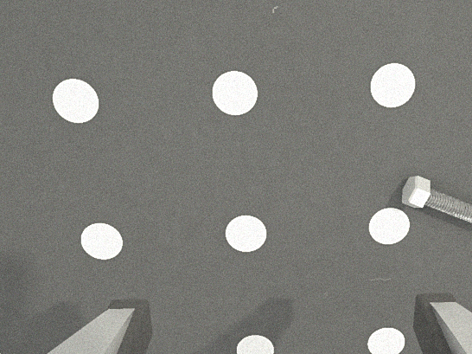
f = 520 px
Current distance from fingertips to the bolt, in metres? 0.074
Left or right of the claw is pixel (69, 37)? left
Give the sideways, vertical and forward/back distances from the fingertips to pixel (376, 192). Use metres. 0.033 to the right; 0.005 up; 0.057 forward
Could you estimate how far pixel (69, 37) is from the camera, in metres? 0.157
In its own camera frame, must the tool tip rise or drop to point straight at pixel (69, 37)? up
